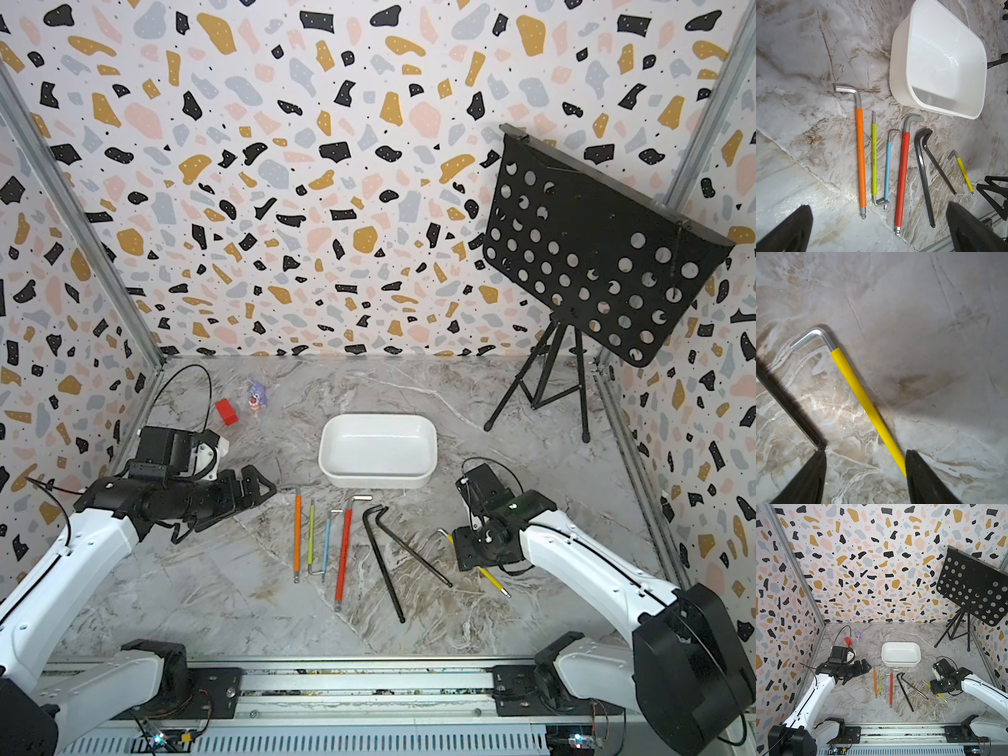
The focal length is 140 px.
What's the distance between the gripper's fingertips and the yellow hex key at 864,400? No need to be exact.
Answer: ~5 centimeters.
